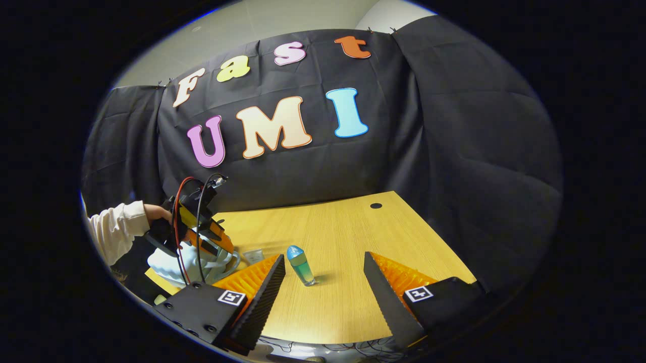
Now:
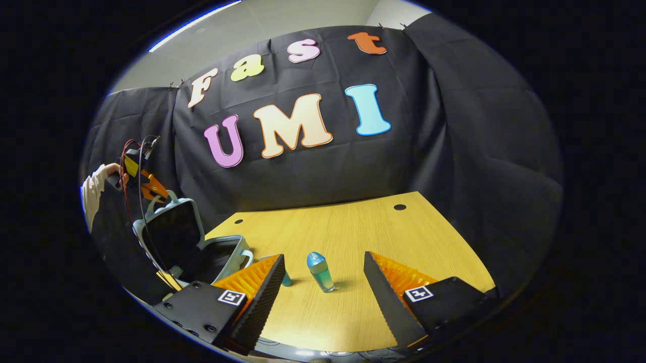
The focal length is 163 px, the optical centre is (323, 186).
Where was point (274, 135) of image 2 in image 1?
[256, 136]
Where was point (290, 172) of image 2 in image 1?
[270, 172]
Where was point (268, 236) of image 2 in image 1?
[250, 235]
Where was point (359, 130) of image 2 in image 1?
[337, 132]
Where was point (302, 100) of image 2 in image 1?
[284, 102]
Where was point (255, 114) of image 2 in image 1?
[238, 115]
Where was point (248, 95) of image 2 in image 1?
[232, 96]
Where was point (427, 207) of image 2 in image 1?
[403, 206]
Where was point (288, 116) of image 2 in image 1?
[270, 117]
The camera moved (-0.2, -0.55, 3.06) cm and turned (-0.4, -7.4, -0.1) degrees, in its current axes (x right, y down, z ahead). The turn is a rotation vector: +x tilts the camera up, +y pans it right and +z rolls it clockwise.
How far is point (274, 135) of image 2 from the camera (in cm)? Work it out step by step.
In image 1: (256, 136)
Lens distortion: too large to triangulate
Depth: about 79.8 cm
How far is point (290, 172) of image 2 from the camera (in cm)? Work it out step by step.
In image 1: (270, 172)
Lens distortion: small
Corrected for the turn = (270, 172) rotated by (0.4, 7.4, 0.1) degrees = (292, 171)
Shift in x = 292 - 290 = 2 px, too small to triangulate
Depth: about 83.5 cm
